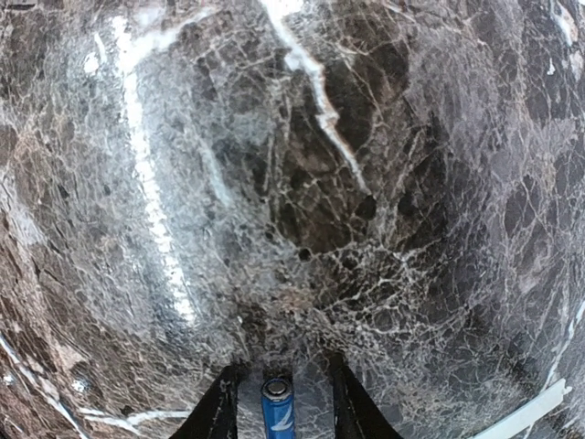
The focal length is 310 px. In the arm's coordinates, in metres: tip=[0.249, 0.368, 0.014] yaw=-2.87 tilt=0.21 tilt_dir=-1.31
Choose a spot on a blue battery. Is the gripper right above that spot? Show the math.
Blue battery: pixel (277, 410)
Where the gripper would land: (285, 379)
Offset right in the image ~ -0.003 m
Offset up in the image ~ -0.011 m
Image right, in the arm's axes = (cos(yaw), sin(yaw)) = (cos(-2.87), sin(-2.87)) = (-0.963, -0.268)
Image up, in the arm's axes = (-sin(yaw), cos(yaw)) = (0.268, -0.963)
Move = offset right * image right + offset up * image up = -0.003 * (-0.963, -0.268) + (-0.011) * (0.268, -0.963) = (0.000, 0.011) m
New position = tip + move = (0.249, 0.368) + (0.000, 0.011) = (0.249, 0.379) m
Length of the move = sqrt(0.000**2 + 0.011**2) = 0.011 m
Lined up (within 0.02 m)? 0.011 < 0.02, so yes
